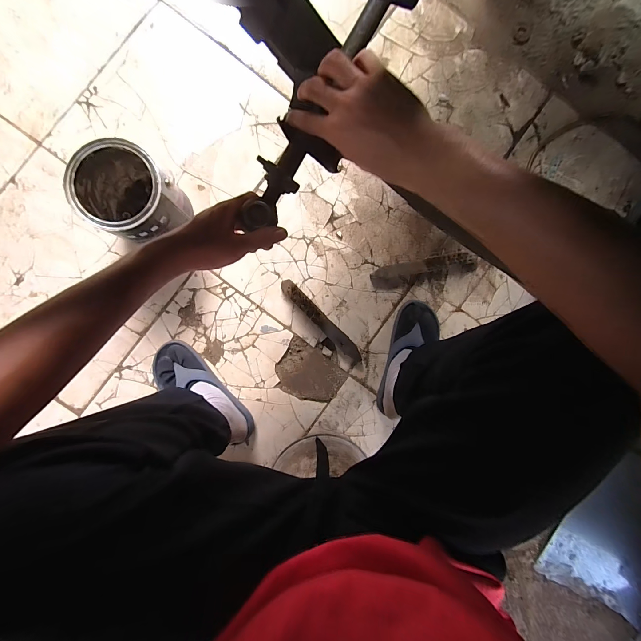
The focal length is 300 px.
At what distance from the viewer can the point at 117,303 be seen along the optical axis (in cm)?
26.1

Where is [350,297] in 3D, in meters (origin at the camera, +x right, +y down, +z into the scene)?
(0.067, -0.052, 0.670)

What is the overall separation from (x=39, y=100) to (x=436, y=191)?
85.1 centimetres

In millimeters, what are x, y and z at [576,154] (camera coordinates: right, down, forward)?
(572, -371, 669)

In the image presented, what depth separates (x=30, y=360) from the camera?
208 mm

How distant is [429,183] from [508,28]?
772 millimetres

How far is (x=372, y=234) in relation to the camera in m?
0.674

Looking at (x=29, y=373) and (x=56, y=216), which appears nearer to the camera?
(x=29, y=373)

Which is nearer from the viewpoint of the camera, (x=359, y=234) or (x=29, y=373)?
(x=29, y=373)

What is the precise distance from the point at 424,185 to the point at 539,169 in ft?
2.101

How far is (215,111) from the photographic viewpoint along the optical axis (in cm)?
65.2

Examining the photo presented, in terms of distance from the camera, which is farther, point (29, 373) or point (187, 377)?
point (187, 377)

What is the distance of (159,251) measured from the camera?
0.947 feet

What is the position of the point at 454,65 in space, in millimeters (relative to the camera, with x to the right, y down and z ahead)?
(297, -564, 664)

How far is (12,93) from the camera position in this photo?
61.3cm

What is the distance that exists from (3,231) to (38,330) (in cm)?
62.3

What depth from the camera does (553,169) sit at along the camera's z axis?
0.682m

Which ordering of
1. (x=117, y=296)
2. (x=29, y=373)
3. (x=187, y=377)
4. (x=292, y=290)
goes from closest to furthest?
1. (x=29, y=373)
2. (x=117, y=296)
3. (x=187, y=377)
4. (x=292, y=290)

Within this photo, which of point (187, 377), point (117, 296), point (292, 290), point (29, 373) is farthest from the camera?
point (292, 290)

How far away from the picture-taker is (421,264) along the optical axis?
65.7cm

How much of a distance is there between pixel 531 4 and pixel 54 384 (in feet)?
3.613

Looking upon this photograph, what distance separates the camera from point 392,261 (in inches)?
26.61

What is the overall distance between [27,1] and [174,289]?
2.101 ft
